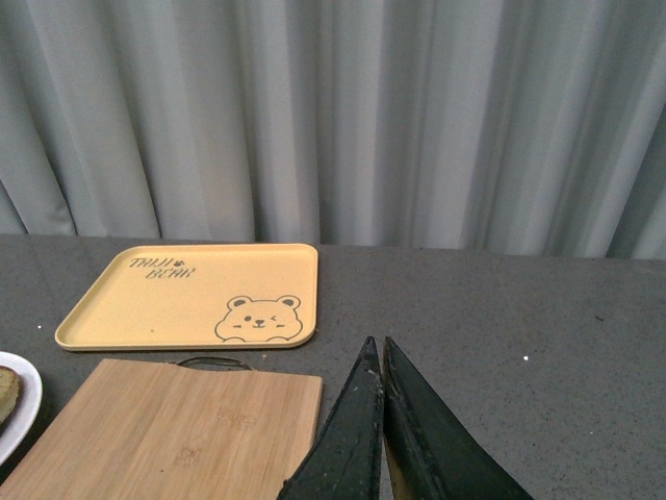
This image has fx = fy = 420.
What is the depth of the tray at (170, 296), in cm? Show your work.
Actual size ~ 31.6 cm
Edges: (82, 298), (316, 295)
Size in pixels = sqrt((316 - 82)**2 + (298 - 295)**2) = 234 px
Depth = focal length * actual size / size in pixels = 420 * 31.6 / 234 = 56.7 cm
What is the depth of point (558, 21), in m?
0.53
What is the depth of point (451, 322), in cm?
52.4
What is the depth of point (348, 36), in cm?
56.6
